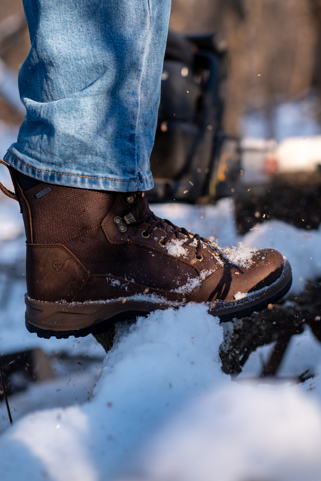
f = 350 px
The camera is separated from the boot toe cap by 425 millimeters.
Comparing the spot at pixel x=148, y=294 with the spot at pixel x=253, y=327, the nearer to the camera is the spot at pixel x=148, y=294.
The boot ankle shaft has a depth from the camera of 386 millimeters.
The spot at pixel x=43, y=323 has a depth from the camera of 402 millimeters.
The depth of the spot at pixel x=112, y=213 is 397 millimeters.
